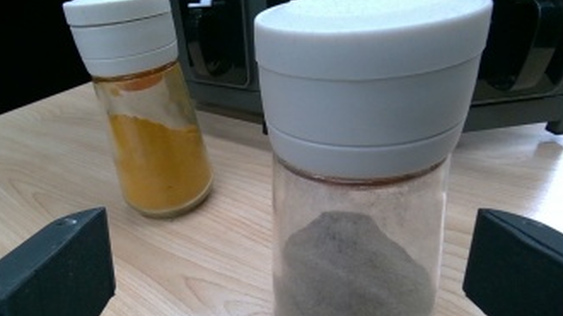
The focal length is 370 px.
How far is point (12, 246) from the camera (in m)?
0.277
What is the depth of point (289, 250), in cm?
13.3
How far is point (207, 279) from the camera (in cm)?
22.8
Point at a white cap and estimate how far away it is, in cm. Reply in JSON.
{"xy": [120, 21], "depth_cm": 21.0}
